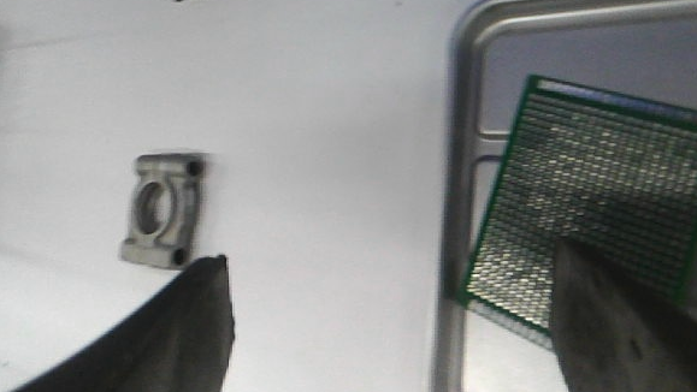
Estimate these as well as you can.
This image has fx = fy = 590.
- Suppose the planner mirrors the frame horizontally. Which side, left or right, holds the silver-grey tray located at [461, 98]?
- left
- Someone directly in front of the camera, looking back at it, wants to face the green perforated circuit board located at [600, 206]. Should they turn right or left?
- left
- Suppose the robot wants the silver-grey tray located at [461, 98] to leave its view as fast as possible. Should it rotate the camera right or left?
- left
